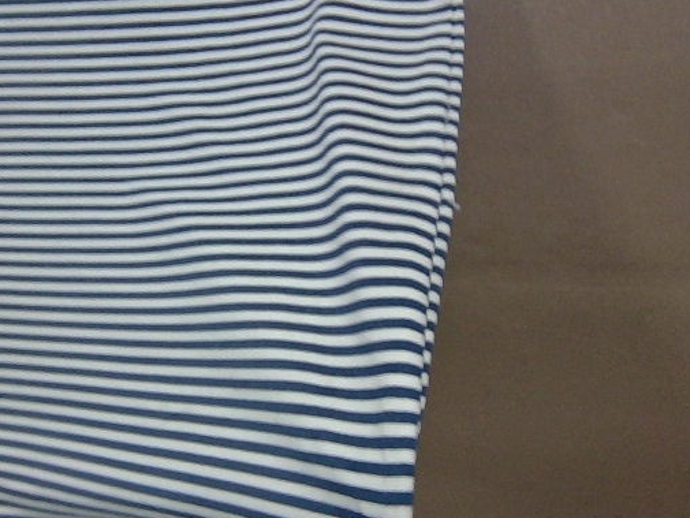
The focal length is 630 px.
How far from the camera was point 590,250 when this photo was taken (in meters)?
0.271

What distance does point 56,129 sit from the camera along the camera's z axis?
0.271 metres

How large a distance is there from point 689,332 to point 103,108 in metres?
0.269

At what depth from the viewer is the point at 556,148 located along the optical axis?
10.43 inches

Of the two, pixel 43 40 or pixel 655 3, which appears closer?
pixel 655 3

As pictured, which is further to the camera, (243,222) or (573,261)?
(573,261)

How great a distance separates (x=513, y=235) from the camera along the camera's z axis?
0.901 feet

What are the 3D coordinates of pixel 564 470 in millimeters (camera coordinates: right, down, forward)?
(100, 97, 289)

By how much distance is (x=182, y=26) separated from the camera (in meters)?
0.275

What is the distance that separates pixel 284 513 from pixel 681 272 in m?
0.190

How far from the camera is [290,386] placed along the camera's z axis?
0.692 feet

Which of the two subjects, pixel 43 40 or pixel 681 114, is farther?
pixel 43 40

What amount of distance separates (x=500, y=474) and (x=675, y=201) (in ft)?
0.472

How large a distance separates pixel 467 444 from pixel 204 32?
22.1 centimetres

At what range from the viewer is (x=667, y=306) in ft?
0.886

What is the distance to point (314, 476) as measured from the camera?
195 mm

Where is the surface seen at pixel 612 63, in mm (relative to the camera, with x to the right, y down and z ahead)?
(109, -80, 255)

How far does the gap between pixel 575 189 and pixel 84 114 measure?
21.3 centimetres

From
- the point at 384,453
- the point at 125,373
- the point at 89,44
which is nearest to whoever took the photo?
the point at 384,453

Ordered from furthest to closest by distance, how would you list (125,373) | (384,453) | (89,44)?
(89,44) → (125,373) → (384,453)

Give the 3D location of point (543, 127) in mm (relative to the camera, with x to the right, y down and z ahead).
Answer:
(83, -55, 264)

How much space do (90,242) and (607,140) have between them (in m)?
0.216

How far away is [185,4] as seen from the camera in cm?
27.5
